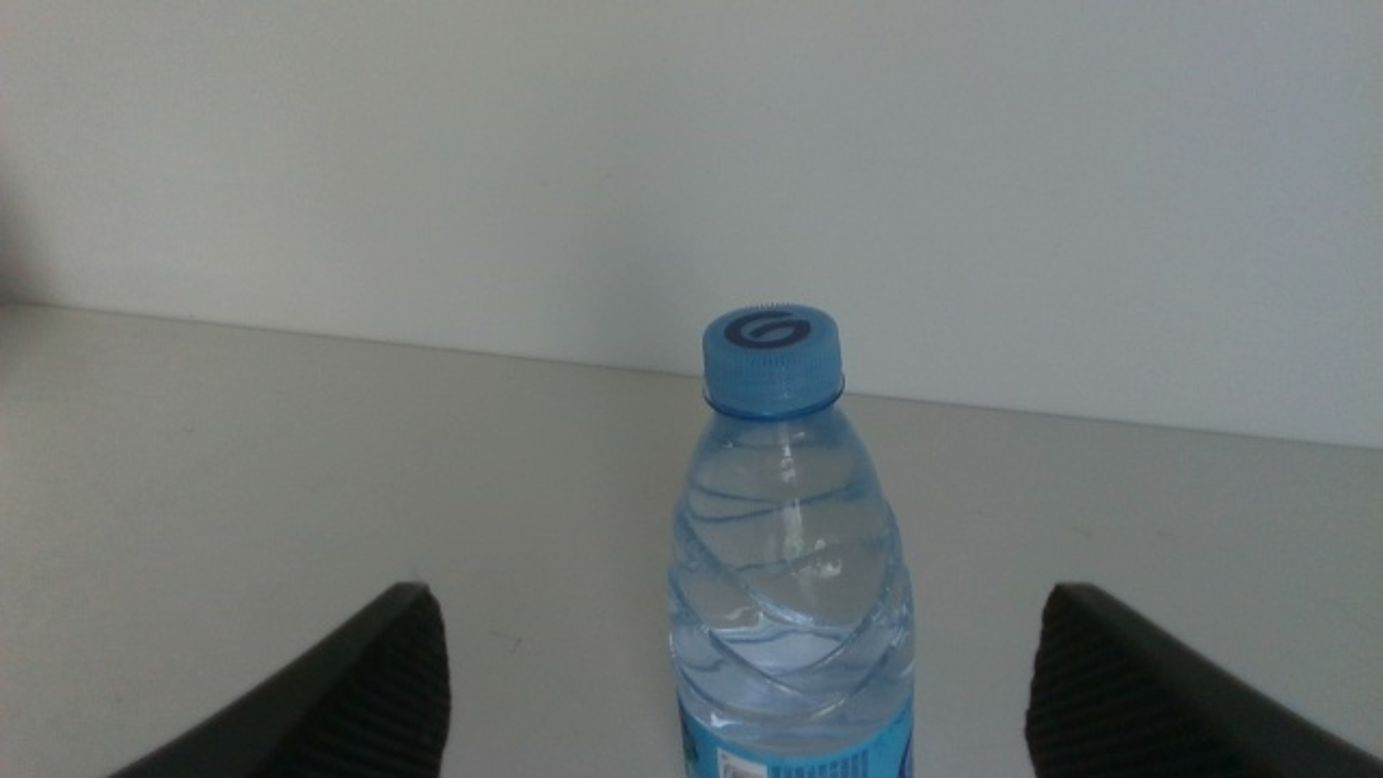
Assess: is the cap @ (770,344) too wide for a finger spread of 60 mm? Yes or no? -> No
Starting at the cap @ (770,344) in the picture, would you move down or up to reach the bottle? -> Down
